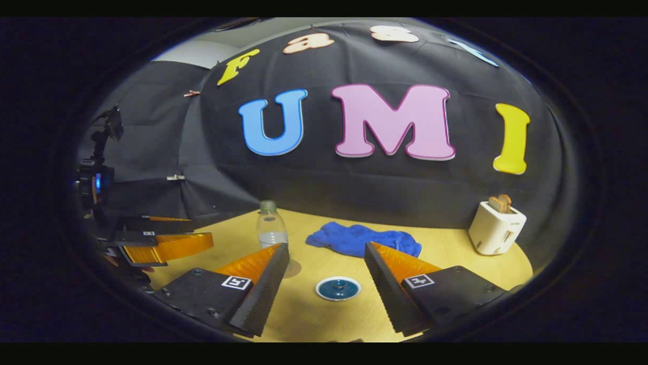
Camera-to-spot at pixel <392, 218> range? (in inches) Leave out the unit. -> 21.2
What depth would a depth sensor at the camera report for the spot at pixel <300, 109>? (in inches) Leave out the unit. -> 20.0
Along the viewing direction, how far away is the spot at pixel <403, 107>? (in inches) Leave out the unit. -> 15.3
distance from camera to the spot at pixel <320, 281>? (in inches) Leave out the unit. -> 11.5
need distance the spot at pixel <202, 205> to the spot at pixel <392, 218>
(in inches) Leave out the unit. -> 38.5
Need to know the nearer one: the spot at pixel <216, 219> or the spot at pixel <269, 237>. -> spot at pixel <269, 237>
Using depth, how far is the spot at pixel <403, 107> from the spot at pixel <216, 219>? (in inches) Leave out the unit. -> 41.4
